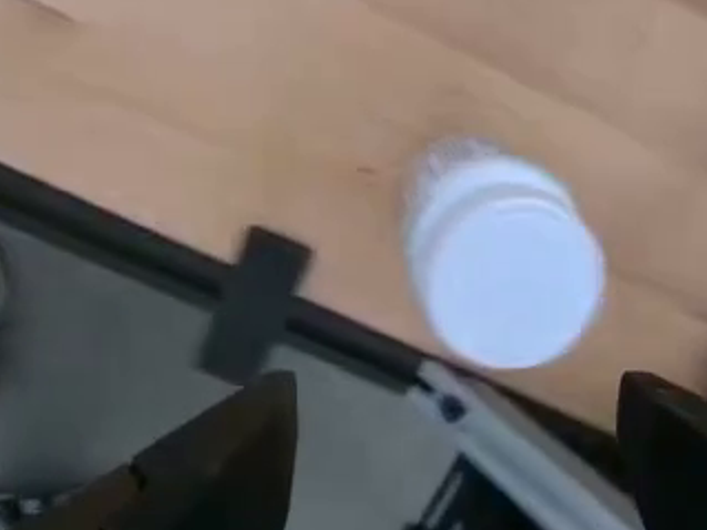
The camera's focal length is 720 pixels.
**Question:** Say the depth of the spot at x=69, y=134. Reply in plain English.
**Answer:** I'd say 9.9 in.

**Question:** Can you tell if the spot at x=533, y=131 is closer to the camera than the spot at x=125, y=422? (yes/no)
**Answer:** Yes

**Question:** Range to the spot at x=648, y=114? Reply in plain English.
**Answer:** Around 9.5 in.

**Question:** how about the spot at x=650, y=316, is it farther than 6.8 in from the camera
(yes/no)
**Answer:** Yes

**Question:** What's the distance to the spot at x=422, y=58 from the camera position? Reply in plain English.
**Answer:** About 9.4 in.

**Question:** what depth is the spot at x=298, y=209 at
Reply in plain English.
**Answer:** It's roughly 10.1 in from the lens.

**Question:** How far is it from the spot at x=125, y=422 over to the spot at x=298, y=209? Reply in plain English.
**Answer:** Looks like 35.6 in.

